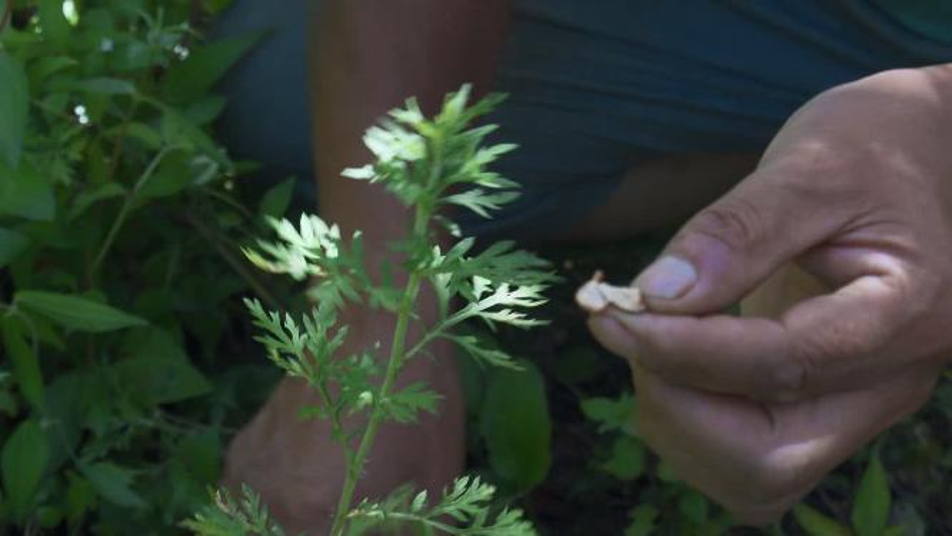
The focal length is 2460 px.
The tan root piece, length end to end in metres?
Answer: 0.021 meters
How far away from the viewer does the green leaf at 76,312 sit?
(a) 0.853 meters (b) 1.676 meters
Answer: (a) 0.853 meters
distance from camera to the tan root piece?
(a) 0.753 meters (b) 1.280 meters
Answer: (a) 0.753 meters
